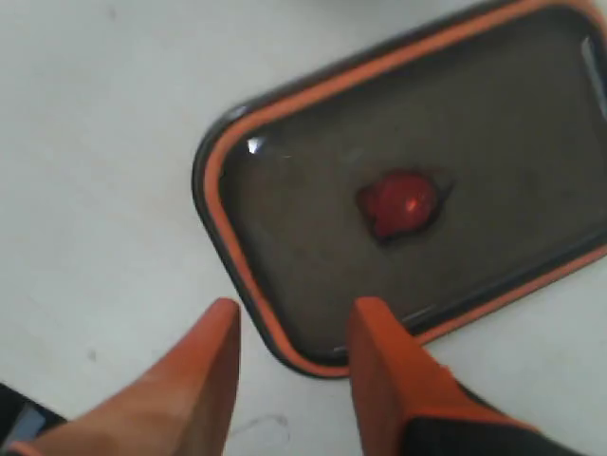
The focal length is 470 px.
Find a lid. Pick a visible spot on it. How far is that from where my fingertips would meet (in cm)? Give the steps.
Where the fingertips would meet: at (300, 332), depth ≈ 12.0 cm
Lid: at (493, 133), depth ≈ 23.6 cm
Forward = object depth − fingertip depth = 23.6 − 12.0 = 11.6 cm
Right of the fingertips ≈ 9.6 cm
Down from the fingertips ≈ -6.9 cm
Total distance = √(forward² + right² + down²) = √(11.6² + 9.6² + (-6.9)²) = 16.6 cm
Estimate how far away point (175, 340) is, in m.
0.228
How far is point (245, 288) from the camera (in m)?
0.222
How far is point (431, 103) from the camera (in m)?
0.227
